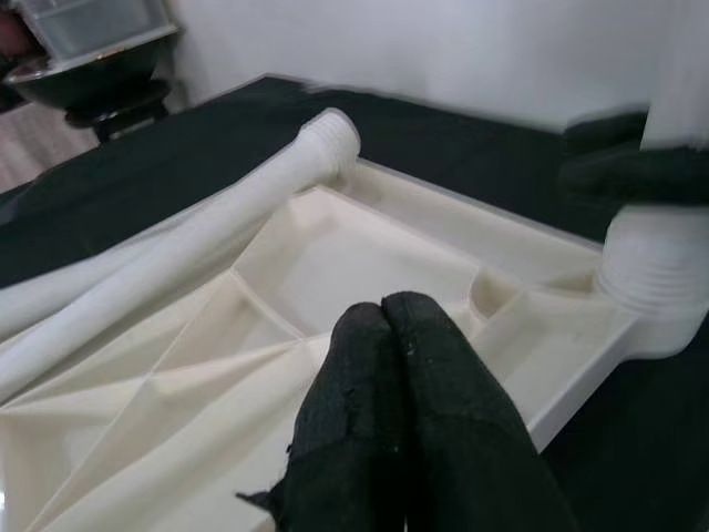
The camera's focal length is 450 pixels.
> Please estimate how far the point at (373, 169) lies from the point at (686, 278).
a: 25.6 cm b: 56.0 cm
a
> distance camera the point at (223, 211)
a: 35.7 cm b: 78.0 cm
a
> Which of the point at (373, 169) or the point at (39, 159) is the shorter distance from the camera?
a: the point at (373, 169) b: the point at (39, 159)
a
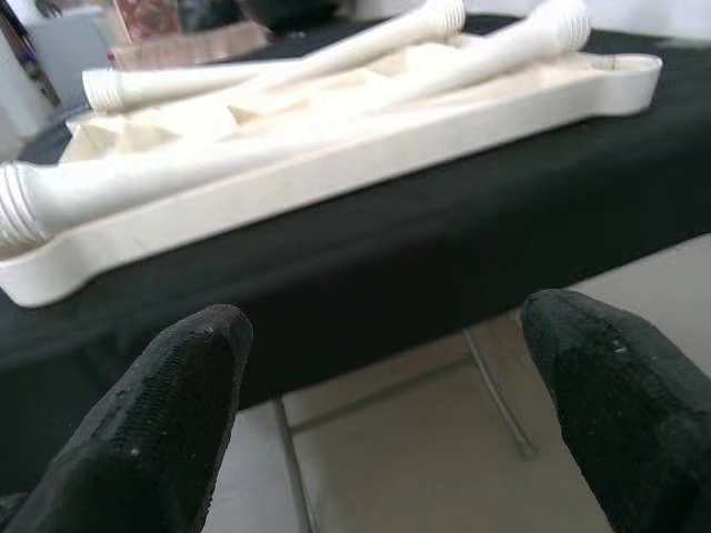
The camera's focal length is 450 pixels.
> Please estimate how far the point at (233, 348) lies from the point at (417, 288).
a: 19.8 cm b: 9.6 cm
a
> distance camera the point at (207, 443)
a: 7.5 cm b: 13.6 cm
a
> Which of the point at (651, 511) or the point at (150, 181) is the shorter distance from the camera?
a: the point at (651, 511) b: the point at (150, 181)
a
